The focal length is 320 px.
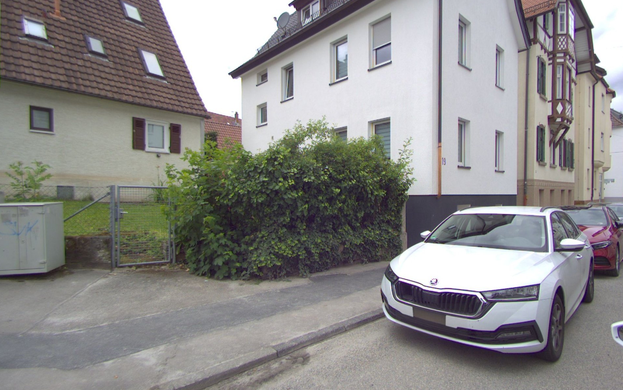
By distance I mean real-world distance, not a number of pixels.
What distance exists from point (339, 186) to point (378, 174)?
64.1 inches

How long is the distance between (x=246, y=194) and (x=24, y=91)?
8953mm

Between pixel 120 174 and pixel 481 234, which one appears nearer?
pixel 481 234

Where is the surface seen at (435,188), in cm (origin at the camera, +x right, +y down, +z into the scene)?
(342, -16, 883)

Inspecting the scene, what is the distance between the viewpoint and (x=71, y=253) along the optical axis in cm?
558

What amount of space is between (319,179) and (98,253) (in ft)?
13.6

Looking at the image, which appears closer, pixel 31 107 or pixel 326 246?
pixel 326 246

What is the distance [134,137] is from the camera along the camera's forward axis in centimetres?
1187

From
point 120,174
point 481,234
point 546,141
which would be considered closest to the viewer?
point 481,234

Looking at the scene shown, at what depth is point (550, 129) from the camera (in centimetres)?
1792

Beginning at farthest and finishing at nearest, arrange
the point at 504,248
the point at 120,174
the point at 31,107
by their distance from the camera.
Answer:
the point at 120,174, the point at 31,107, the point at 504,248

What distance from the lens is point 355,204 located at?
7.07 meters

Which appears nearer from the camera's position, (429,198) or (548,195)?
(429,198)

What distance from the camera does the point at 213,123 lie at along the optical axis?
29.6 meters

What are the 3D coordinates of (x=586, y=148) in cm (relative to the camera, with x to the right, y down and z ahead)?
(2156, -351, 2504)

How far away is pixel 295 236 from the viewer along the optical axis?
20.1ft

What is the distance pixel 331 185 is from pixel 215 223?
236 cm

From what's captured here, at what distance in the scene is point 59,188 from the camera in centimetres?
1018

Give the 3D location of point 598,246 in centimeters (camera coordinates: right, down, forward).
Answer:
(584, 100, 648)

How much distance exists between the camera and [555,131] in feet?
61.4

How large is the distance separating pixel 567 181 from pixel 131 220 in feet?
75.8

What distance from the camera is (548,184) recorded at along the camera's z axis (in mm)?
17774

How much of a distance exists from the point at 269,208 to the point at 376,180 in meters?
3.24
